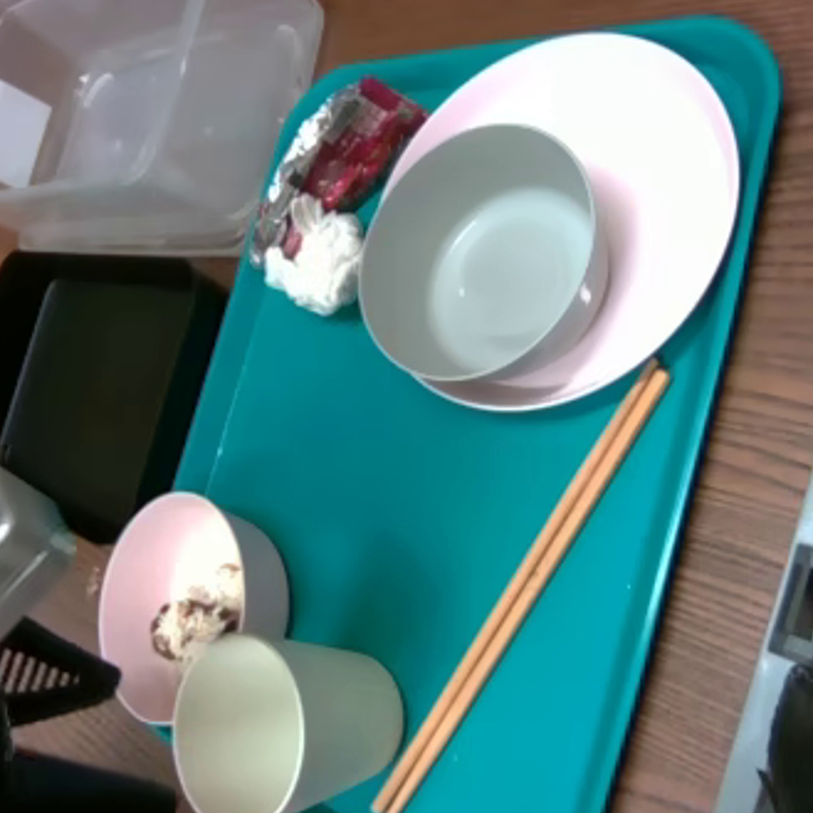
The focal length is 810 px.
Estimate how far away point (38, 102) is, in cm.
69.2
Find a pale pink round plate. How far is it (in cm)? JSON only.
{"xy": [604, 90], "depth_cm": 37.4}
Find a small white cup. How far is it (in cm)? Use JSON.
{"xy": [270, 732], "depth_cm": 34.5}
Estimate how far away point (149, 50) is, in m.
0.661
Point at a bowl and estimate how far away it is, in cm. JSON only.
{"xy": [483, 268], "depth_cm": 40.3}
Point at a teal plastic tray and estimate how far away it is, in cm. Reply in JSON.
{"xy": [396, 485], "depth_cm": 41.2}
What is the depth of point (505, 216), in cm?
39.8
